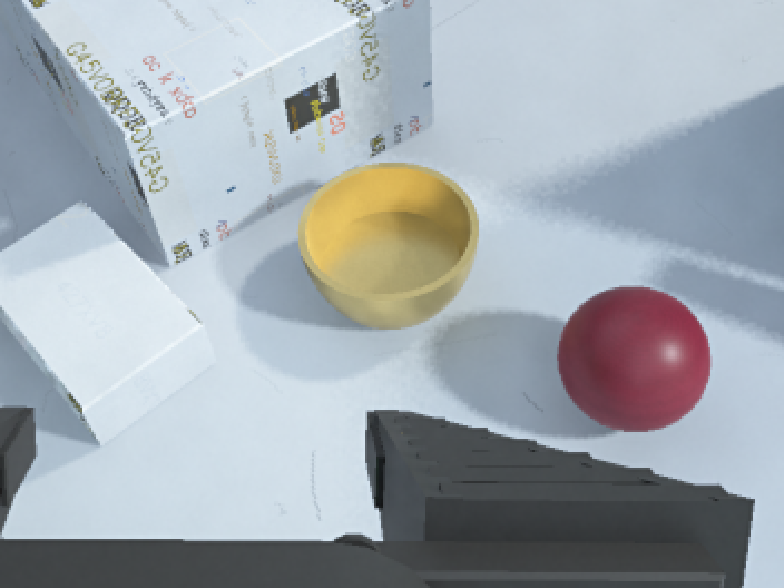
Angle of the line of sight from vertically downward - 37°
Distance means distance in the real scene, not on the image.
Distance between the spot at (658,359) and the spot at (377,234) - 106 mm
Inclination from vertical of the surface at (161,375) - 0°
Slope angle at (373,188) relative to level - 81°
